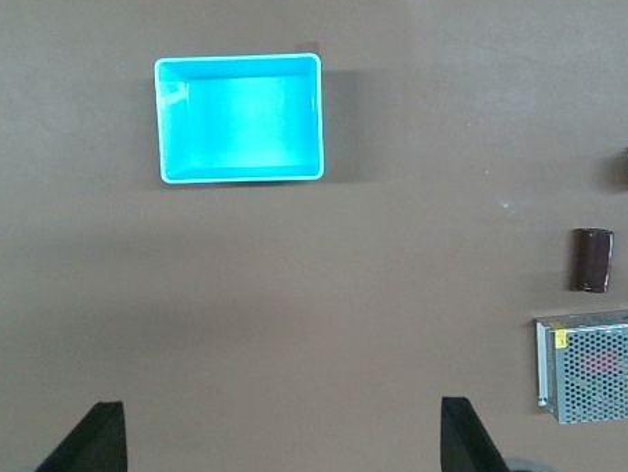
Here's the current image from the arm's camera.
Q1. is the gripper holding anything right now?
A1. no, it's empty

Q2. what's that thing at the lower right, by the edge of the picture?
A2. it's a metal box with lots of small holes in it and a yellow label.

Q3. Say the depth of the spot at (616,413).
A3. Roughly 53.7 centimetres.

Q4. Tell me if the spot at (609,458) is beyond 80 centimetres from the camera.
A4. No.

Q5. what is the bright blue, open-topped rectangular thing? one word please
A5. tray

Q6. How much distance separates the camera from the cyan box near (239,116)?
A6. Roughly 52.7 centimetres.

